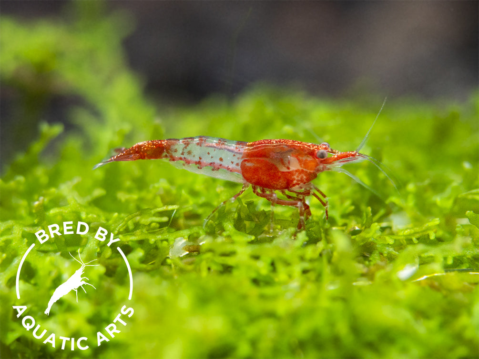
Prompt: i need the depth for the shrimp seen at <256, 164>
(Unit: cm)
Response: Approx. 4.7 cm.

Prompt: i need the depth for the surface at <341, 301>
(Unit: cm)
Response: Approx. 3.7 cm.

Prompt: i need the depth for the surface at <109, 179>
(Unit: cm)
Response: Approx. 5.6 cm.

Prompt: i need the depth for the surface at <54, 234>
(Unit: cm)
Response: Approx. 4.4 cm.

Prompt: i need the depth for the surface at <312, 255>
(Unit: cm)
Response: Approx. 4.0 cm.

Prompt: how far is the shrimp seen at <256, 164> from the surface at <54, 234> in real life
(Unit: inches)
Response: Approx. 0.7 in.

